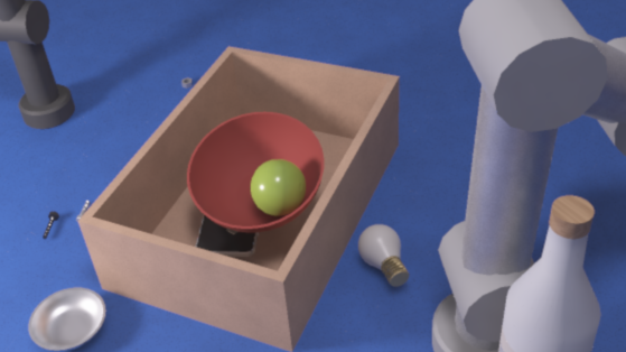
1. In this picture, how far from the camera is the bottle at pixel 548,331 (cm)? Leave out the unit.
66.3
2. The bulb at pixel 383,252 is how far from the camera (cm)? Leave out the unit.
94.2
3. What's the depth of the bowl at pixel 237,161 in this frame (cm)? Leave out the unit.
102.9
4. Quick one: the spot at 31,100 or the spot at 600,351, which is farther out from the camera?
spot at 31,100
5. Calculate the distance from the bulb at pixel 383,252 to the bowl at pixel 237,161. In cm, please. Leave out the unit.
22.8
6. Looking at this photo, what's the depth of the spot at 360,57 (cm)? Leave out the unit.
132.0
